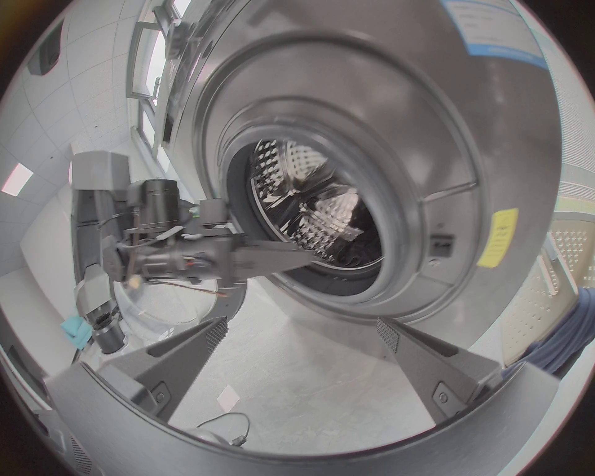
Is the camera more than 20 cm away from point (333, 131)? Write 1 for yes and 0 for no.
0
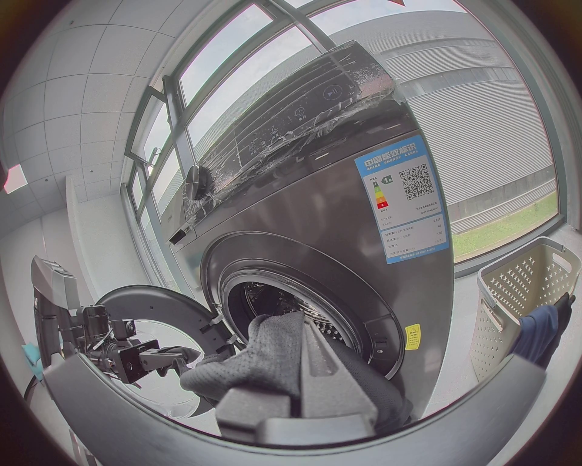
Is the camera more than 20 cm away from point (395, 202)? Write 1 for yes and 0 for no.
0
